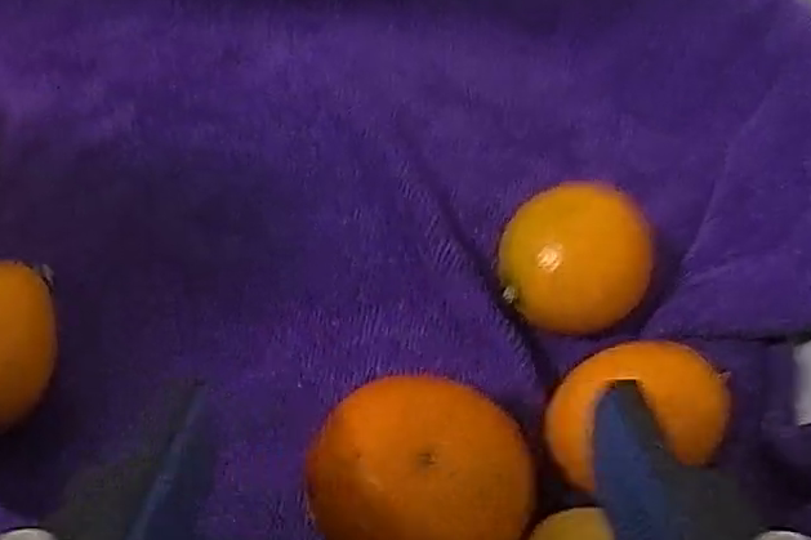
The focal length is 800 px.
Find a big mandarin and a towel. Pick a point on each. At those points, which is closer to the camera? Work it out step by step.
Big mandarin: at (420, 482), depth ≈ 12.9 cm
Towel: at (262, 150), depth ≈ 22.4 cm
Depths: 12.9 < 22.4
Closer to the camera: big mandarin
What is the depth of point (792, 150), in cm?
19.3
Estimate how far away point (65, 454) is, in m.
0.16
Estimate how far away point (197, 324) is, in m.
0.18
